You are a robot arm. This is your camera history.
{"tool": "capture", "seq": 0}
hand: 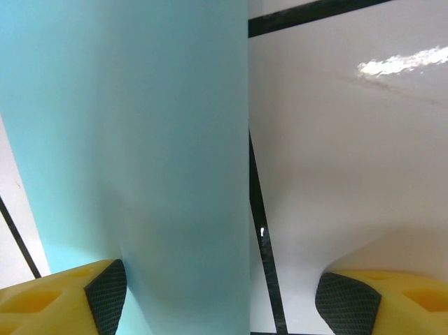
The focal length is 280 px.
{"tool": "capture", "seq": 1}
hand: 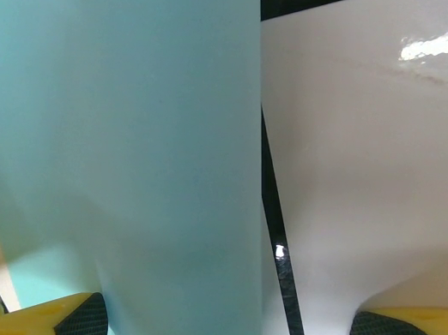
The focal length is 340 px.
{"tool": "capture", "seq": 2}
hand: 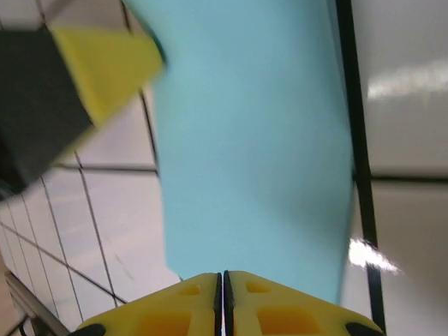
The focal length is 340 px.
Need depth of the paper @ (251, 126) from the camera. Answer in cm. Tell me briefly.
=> Around 11.6 centimetres.
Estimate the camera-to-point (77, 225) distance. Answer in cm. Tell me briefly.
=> It's roughly 27.4 centimetres from the lens.
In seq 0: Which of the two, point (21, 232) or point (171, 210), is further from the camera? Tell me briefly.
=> Point (21, 232), by depth.
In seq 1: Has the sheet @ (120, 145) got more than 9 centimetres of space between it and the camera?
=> no
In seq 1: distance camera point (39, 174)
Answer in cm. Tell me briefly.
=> 8.4 centimetres, roughly.
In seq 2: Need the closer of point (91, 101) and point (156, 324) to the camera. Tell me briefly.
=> Point (156, 324) is closest.
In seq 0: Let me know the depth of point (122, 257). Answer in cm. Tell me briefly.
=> It's about 9.2 centimetres away.
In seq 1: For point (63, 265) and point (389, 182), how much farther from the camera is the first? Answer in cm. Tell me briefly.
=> That's about 2.7 centimetres.
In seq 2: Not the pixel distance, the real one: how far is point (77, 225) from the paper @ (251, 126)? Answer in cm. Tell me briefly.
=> That's roughly 21.3 centimetres.
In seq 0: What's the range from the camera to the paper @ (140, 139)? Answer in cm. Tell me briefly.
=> Somewhere near 7.4 centimetres.
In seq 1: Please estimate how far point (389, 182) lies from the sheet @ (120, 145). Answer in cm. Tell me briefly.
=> Just about 5.7 centimetres.
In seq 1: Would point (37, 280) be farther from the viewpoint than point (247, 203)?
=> yes
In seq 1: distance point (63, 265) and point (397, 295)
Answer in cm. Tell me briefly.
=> 8.8 centimetres
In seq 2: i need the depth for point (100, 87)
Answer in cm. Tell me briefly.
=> Its depth is about 11.8 centimetres.
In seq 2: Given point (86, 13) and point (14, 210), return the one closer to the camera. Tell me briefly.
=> Point (86, 13), I think.
